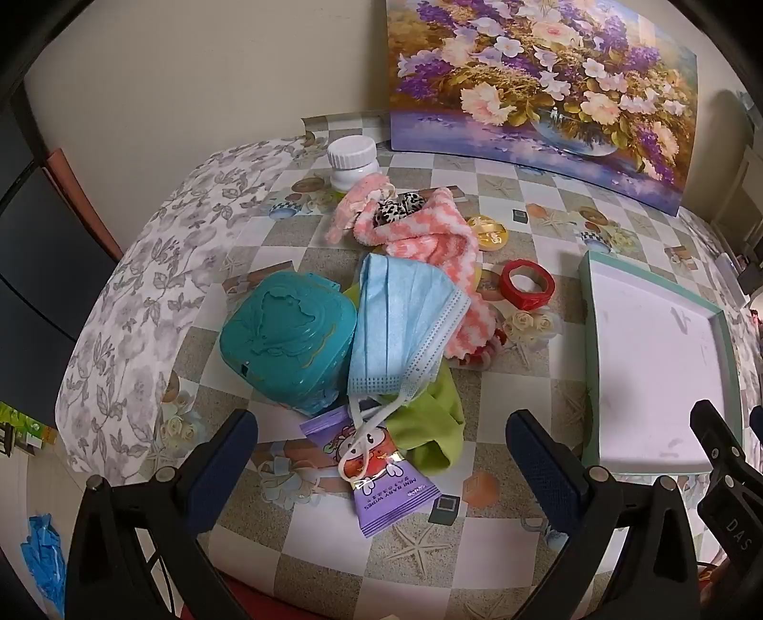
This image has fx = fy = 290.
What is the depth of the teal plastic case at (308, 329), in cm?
18.4
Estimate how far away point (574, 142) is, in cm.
32.7
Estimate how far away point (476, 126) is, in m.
0.364
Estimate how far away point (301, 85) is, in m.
0.421
